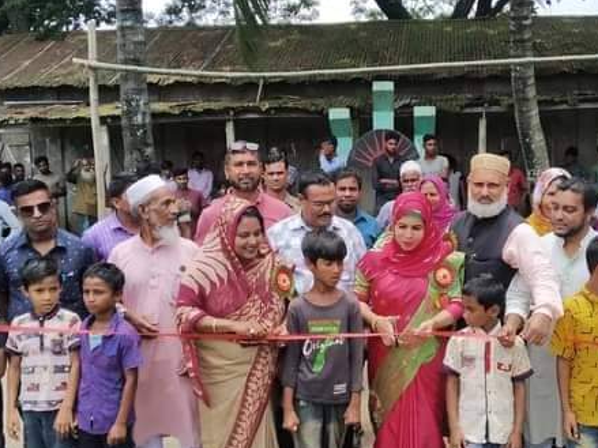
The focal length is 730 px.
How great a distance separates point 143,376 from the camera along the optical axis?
12.4 feet

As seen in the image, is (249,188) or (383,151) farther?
(383,151)

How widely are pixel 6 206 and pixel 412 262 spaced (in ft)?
21.8

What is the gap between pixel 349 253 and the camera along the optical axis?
151 inches

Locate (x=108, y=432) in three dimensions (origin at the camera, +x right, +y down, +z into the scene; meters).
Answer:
(-0.90, 0.99, 3.52)

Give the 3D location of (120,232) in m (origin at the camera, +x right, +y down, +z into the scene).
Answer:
(-0.99, 0.05, 4.22)

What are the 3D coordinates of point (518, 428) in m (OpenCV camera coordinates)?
(0.98, 0.91, 3.15)

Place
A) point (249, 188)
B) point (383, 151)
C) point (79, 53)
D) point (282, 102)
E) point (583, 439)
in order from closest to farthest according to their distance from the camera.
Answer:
point (583, 439) < point (249, 188) < point (383, 151) < point (282, 102) < point (79, 53)

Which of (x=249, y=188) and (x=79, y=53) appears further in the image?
(x=79, y=53)

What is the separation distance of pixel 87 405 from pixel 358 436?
1.41m

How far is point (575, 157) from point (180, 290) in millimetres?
9530

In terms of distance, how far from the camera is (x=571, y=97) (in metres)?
10.8

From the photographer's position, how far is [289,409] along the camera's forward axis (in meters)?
3.34

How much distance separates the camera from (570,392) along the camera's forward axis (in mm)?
3184

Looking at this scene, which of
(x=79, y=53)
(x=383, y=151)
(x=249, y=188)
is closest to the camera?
(x=249, y=188)

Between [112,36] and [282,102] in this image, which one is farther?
[112,36]

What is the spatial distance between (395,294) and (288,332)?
0.53 m

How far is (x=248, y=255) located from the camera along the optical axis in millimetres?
3345

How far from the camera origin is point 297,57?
13.6m

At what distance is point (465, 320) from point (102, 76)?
11.3 meters

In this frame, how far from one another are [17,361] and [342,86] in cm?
964

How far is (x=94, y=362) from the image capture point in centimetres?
353

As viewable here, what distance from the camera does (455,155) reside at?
12.8 m
